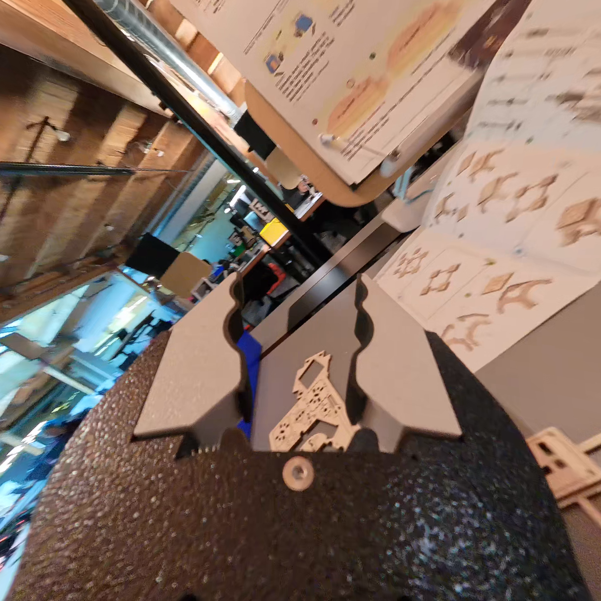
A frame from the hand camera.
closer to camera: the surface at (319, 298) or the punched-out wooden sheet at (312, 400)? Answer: The punched-out wooden sheet at (312, 400) is closest.
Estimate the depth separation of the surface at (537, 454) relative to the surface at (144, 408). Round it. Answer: The surface at (537, 454) sits 5 centimetres further back.
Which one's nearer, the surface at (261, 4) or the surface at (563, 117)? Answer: Closer: the surface at (563, 117)
